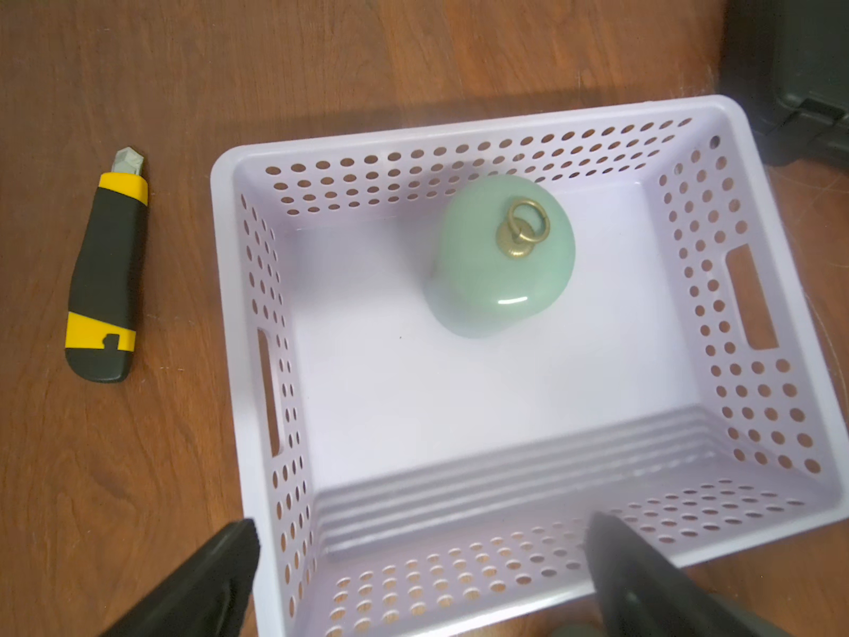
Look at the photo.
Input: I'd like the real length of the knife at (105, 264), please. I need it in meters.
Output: 0.161 m
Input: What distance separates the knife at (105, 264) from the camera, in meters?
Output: 0.248 m
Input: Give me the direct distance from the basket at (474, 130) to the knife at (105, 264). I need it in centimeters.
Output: 26.4 cm
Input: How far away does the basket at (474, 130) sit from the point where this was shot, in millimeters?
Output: 218 mm
